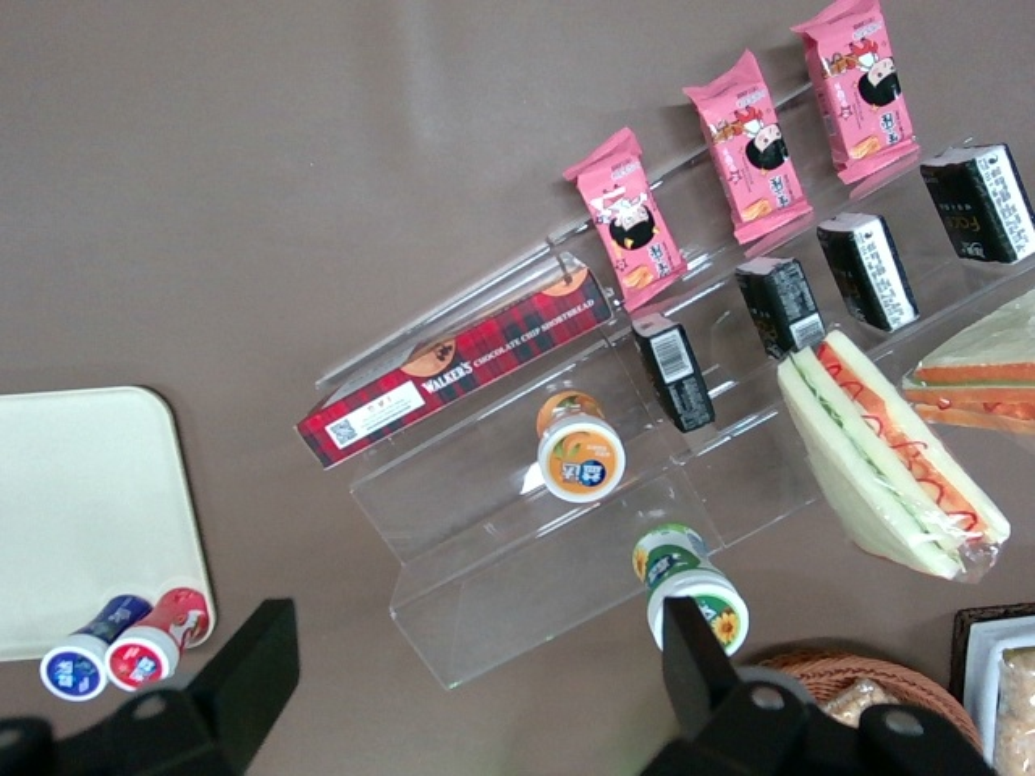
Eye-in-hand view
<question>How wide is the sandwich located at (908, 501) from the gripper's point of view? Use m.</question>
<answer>about 0.072 m</answer>
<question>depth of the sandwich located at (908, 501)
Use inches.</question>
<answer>about 13.3 in</answer>
